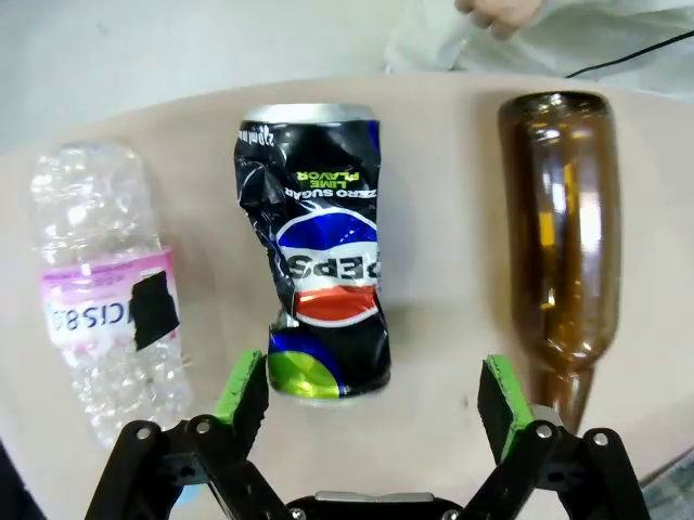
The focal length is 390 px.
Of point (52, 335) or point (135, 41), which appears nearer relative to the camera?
point (52, 335)

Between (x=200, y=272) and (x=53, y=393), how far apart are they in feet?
0.42

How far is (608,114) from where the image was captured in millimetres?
125

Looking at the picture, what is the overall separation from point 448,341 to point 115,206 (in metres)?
0.17

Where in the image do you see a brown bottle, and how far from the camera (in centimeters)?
(558, 232), 13.8 centimeters

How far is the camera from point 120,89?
83.7 centimetres

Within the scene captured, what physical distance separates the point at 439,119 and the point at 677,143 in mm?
169

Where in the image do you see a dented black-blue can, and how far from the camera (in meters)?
(320,286), 0.137 meters

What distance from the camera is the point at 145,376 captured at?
0.15 metres

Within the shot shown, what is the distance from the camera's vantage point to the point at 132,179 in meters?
0.15

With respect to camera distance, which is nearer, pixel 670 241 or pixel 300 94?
pixel 300 94

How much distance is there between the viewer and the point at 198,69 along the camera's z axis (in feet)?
2.79

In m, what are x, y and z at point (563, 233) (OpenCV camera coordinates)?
(0.084, -0.012, 0.137)

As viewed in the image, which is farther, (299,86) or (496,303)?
(496,303)

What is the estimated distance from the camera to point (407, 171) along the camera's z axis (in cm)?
16.9

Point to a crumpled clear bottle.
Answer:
(103, 282)

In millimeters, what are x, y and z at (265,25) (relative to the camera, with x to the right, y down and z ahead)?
(-205, -599, 841)

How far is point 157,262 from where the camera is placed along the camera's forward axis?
0.14m

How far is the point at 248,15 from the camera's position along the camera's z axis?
831 mm

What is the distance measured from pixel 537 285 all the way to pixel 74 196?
19.2cm
